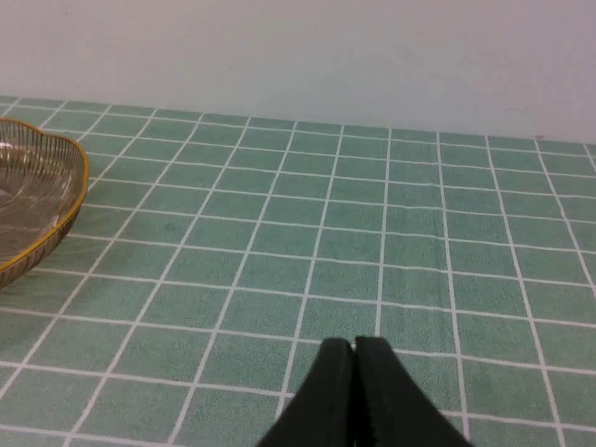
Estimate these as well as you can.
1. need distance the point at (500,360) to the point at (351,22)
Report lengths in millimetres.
363
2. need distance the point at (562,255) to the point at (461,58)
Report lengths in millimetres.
234
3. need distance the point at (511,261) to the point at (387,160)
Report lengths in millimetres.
178
